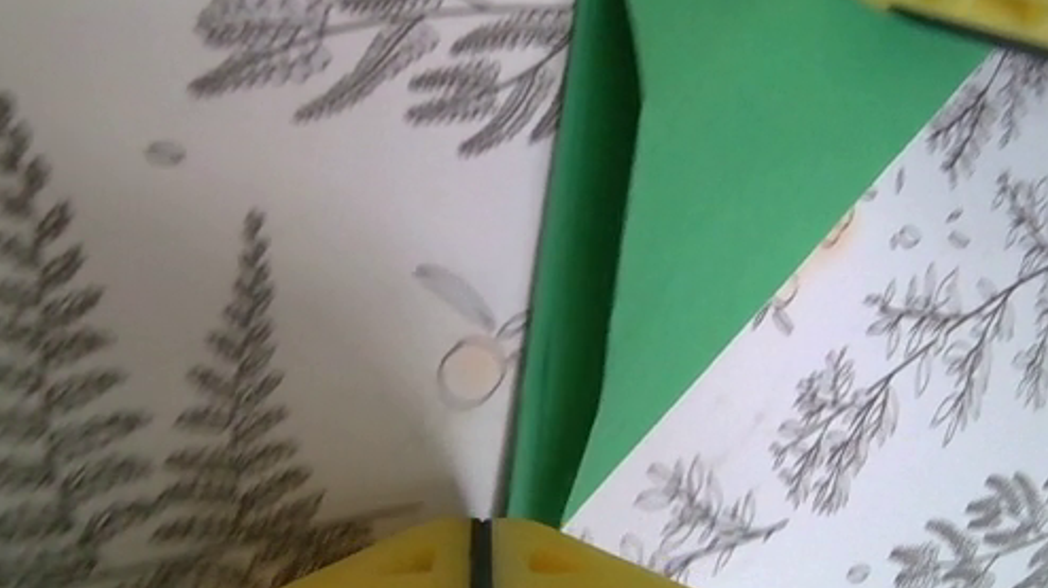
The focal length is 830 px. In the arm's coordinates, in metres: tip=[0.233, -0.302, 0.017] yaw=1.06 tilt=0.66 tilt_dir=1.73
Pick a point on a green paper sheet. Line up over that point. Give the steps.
Green paper sheet: at (786, 90)
Spot straight below the gripper: (466, 548)
Gap right in the image ≈ 0.050 m
Gap up in the image ≈ 0.056 m
Image right, in the arm's axes = (cos(yaw), sin(yaw)) = (cos(1.06), sin(1.06)) = (0.489, 0.872)
Image up, in the arm's axes = (-sin(yaw), cos(yaw)) = (-0.872, 0.489)
Move = gap right · image right + gap up · image up = 0.050 · (0.489, 0.872) + 0.056 · (-0.872, 0.489) = (-0.024, 0.071) m
New position = tip + move = (0.233, -0.302) + (-0.024, 0.071) = (0.209, -0.231) m
Length of the move = √((-0.024)² + 0.071²) = 0.075 m
Lined up before the move (within 0.02 m)? 0.075 ≥ 0.02, so no
